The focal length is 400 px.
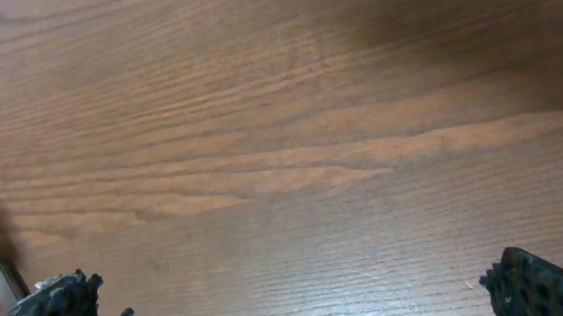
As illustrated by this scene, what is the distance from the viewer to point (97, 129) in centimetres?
35.1

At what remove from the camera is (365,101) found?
28.1 cm

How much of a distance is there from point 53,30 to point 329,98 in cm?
28.0

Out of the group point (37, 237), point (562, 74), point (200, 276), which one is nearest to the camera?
point (562, 74)

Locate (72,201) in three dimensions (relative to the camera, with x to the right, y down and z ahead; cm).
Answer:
(-18.6, 3.8, 35.4)

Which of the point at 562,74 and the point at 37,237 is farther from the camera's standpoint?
the point at 37,237

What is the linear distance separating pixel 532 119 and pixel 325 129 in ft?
0.430

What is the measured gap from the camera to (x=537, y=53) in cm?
25.0

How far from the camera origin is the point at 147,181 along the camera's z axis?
0.331 meters

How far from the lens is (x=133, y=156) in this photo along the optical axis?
33.7 centimetres

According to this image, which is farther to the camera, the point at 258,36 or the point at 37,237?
the point at 37,237

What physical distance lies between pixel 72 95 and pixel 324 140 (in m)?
0.240

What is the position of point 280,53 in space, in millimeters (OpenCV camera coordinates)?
(-1, -80, 304)

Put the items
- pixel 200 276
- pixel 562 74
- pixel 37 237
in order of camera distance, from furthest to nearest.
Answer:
pixel 37 237 → pixel 200 276 → pixel 562 74

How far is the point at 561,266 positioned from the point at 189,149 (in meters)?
0.265

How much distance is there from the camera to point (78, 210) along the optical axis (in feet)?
1.151

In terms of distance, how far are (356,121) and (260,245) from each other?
11.4 cm

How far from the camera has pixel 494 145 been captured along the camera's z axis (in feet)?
0.831

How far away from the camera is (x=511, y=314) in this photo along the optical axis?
0.284ft

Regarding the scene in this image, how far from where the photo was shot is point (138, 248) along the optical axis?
1.076 ft

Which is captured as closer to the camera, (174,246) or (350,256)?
(350,256)

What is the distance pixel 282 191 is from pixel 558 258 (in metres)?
0.177

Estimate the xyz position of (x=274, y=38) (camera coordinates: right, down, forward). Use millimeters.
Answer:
(-6, -92, 307)
